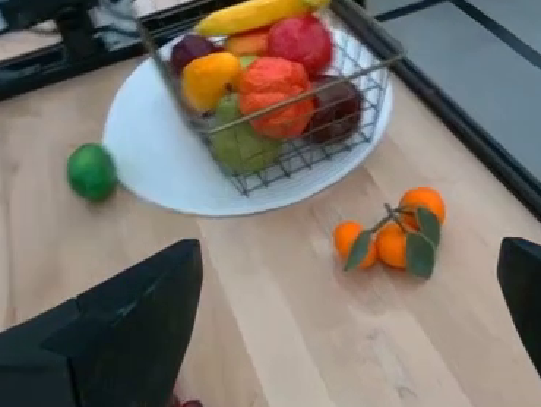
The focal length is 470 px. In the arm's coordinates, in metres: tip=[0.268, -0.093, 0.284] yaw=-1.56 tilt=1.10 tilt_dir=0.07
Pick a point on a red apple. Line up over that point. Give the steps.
Red apple: pixel (299, 35)
Going straight down, the gripper lands: below the image
Offset right in the image ≈ -0.039 m
Offset up in the image ≈ 0.403 m
Image right, in the arm's axes = (cos(yaw), sin(yaw)) = (cos(-1.56), sin(-1.56)) = (0.011, -1.000)
Image up, in the arm's axes = (-sin(yaw), cos(yaw)) = (1.000, 0.011)
Move = offset right × image right + offset up × image up = -0.039 × (0.011, -1.000) + 0.403 × (1.000, 0.011) = (0.403, 0.043) m
Goal = tip + move = (0.268, -0.093) + (0.403, 0.043) = (0.671, -0.050) m
Distance to move = √(0.403² + 0.043²) = 0.405 m
Lined up before the move (within 0.02 m)? 0.405 ≥ 0.02, so no
